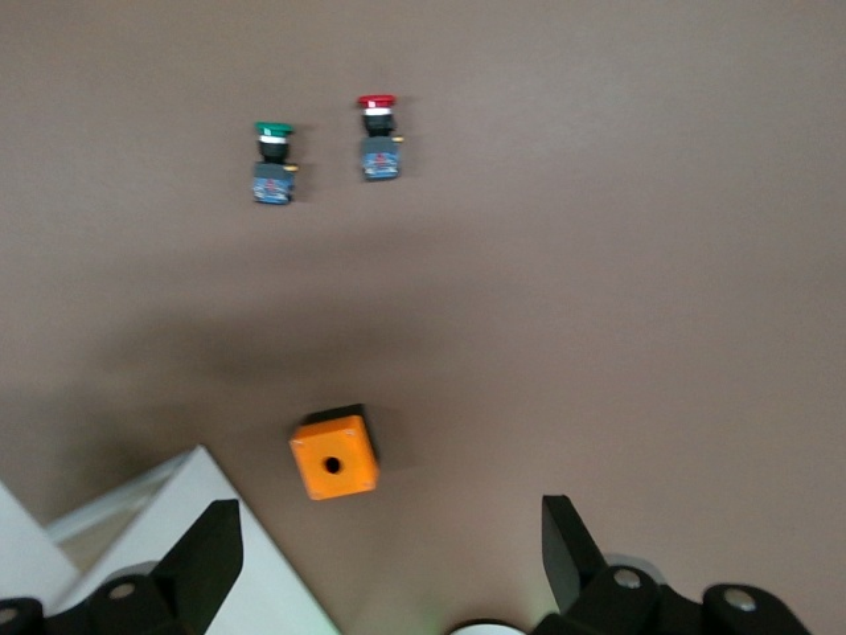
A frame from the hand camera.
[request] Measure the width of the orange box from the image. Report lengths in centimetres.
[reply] 8.4 cm or so.
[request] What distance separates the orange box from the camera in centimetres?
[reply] The camera is 55.4 cm from the orange box.
